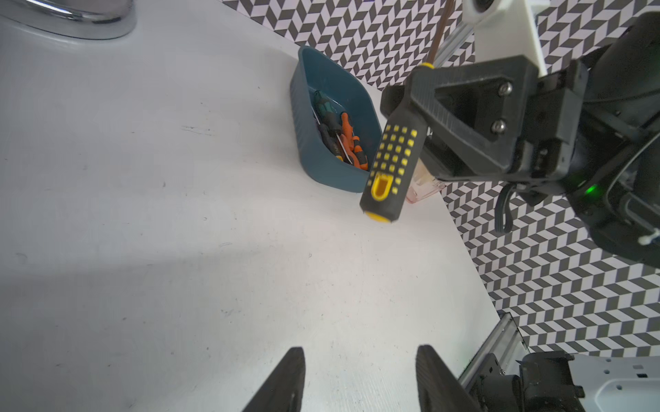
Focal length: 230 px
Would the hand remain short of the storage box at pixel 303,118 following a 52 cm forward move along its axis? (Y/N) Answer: N
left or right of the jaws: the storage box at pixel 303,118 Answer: Left, as far as I can tell.
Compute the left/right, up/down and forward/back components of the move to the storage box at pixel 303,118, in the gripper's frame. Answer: Go 6.1 cm left, 5.5 cm up and 30.5 cm forward.
